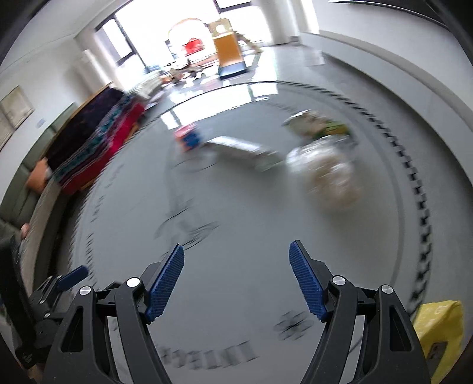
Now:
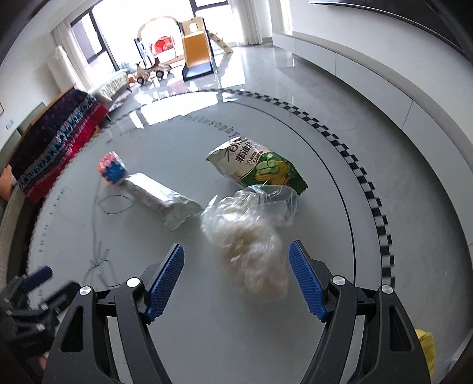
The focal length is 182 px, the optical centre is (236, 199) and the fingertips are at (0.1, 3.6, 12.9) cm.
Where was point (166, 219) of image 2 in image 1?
[256, 164]
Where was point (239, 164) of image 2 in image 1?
[311, 125]
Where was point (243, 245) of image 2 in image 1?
[329, 167]
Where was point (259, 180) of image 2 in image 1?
[329, 133]
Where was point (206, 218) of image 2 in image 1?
[293, 159]
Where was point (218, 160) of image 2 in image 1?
[294, 123]
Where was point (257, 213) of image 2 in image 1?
[334, 148]
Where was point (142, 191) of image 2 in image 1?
[231, 147]
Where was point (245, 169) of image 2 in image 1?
[316, 128]
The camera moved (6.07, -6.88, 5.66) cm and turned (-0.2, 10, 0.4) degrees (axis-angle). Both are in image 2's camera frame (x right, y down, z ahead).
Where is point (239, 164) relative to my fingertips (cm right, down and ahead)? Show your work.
Same point in image 1: (311, 125)
Lens distortion: too large to triangulate
Estimated depth ≈ 17.7 cm
Right of the camera = (x - centre x) · depth / focal length = (239 - 236) · 17.7 / 182 = 0.3 cm
Down from the camera = (y - centre y) · depth / focal length = (164 - 199) · 17.7 / 182 = -3.4 cm
From the fingertips = (right, down, depth) - fingertips = (0.3, -3.4, 17.7) - (0.1, 3.6, 12.9) = (0.2, -7.0, 4.8) cm
Between the fingers? no
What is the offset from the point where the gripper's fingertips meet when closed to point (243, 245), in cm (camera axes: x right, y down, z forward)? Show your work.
Same point in image 1: (329, 167)
Lens distortion: large, but it has little effect on this depth
With the camera's turn undone = (329, 167) rotated by (0.2, -10, -0.4) degrees = (292, 168)
Parallax in y = 168 - 245 = -77 px
Pixels from centre = 168 - 199 = -31 px
Depth = (focal length · move down - pixels from centre · move ahead) / parallax = (182 · (-6.88) - (-31) · 5.66) / (-77) = (-1252.16 - (-175.46)) / (-77) = -1076.7 / (-77) = 14.0 cm
Right of the camera = (x - centre x) · depth / focal length = (243 - 236) · 14.0 / 182 = 0.5 cm
Down from the camera = (y - centre y) · depth / focal length = (245 - 199) · 14.0 / 182 = 3.5 cm
From the fingertips = (right, down, depth) - fingertips = (0.5, 3.5, 14.0) - (0.1, 3.6, 12.9) = (0.4, -0.1, 1.1) cm
Between the fingers? maybe
